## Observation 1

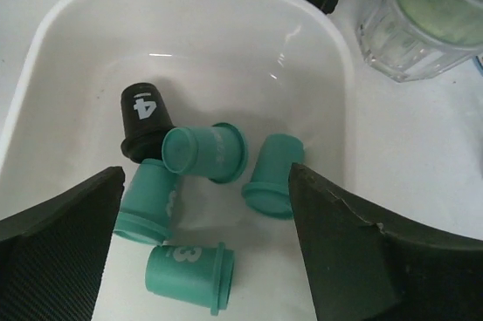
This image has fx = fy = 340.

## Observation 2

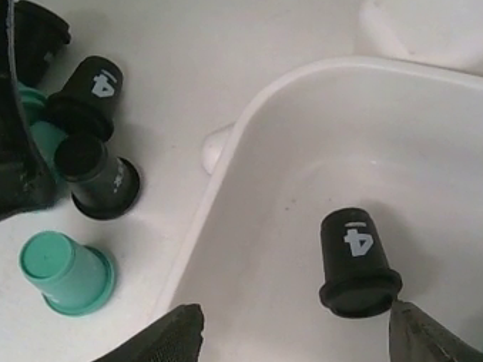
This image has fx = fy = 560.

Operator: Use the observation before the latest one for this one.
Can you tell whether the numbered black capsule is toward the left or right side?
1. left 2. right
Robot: 1.
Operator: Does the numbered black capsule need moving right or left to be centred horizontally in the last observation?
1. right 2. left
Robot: 2.
